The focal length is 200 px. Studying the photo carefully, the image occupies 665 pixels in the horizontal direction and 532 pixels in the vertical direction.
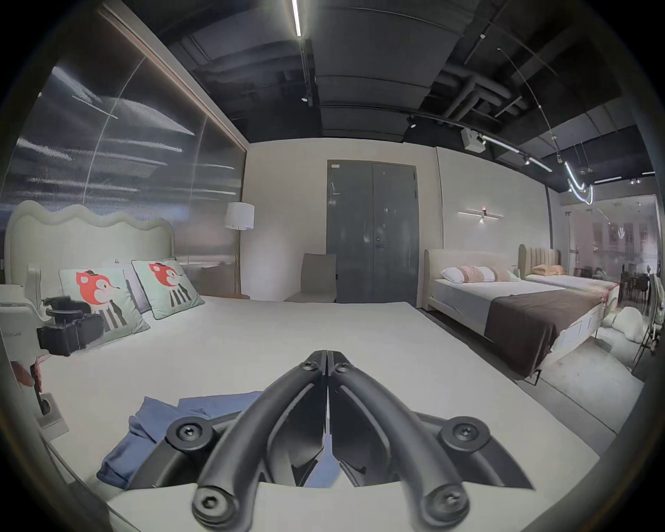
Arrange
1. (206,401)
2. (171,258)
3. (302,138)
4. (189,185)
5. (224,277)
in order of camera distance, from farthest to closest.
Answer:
(302,138)
(224,277)
(189,185)
(171,258)
(206,401)

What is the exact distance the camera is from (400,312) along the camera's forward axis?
1118mm

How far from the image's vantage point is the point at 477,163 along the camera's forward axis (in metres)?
2.75

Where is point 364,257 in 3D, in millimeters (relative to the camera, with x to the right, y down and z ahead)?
(478, -145, 2907)

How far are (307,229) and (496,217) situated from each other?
348.2 cm

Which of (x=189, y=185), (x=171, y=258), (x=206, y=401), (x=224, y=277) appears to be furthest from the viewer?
(x=224, y=277)

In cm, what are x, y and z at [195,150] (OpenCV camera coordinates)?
(-151.2, -129.0, 157.1)

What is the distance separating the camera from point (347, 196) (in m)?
2.84

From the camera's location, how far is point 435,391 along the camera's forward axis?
406 mm

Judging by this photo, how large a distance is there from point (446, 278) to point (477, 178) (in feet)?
6.93

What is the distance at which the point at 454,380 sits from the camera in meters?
0.44

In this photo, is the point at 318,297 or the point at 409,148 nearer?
the point at 318,297

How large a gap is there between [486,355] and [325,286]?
1683 millimetres

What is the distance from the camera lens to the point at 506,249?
2.82 metres

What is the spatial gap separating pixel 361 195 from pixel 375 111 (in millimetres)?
1264

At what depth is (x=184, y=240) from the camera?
1.62 meters

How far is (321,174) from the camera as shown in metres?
2.82

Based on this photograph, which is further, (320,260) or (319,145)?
(319,145)

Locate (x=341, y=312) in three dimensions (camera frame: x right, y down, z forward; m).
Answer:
(0.052, 0.265, 1.134)

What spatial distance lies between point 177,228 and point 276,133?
2346 mm

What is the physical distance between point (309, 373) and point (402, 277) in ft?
10.03

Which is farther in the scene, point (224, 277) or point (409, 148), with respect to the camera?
point (409, 148)

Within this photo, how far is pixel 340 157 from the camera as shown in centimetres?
279.8
